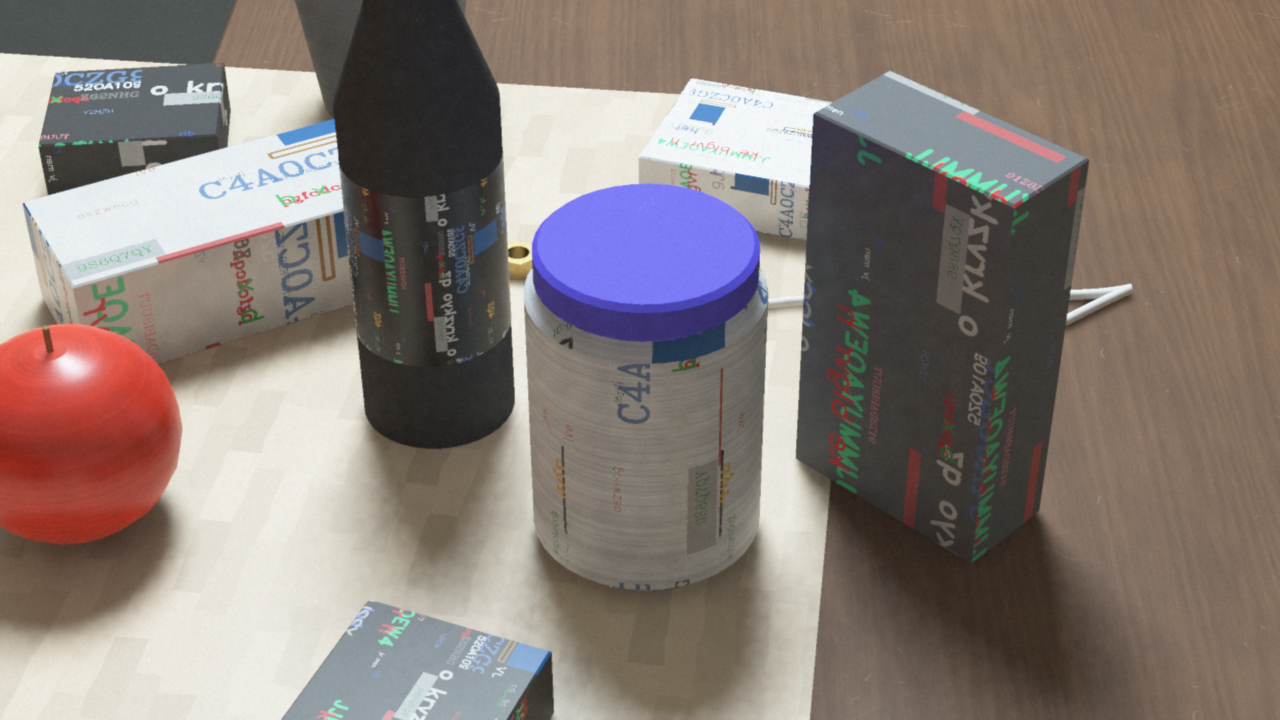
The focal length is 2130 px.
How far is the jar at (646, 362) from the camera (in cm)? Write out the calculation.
Real size ≈ 14.2 cm
Opposite edges: (646, 184), (646, 590)
Apparent size = 590 − 184 = 406 px
Depth = focal length × real size / apparent size = 2130 × 14.2 / 406 = 74.5 cm
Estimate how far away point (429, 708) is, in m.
0.672
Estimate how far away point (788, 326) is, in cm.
88.6
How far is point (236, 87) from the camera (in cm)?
104.9
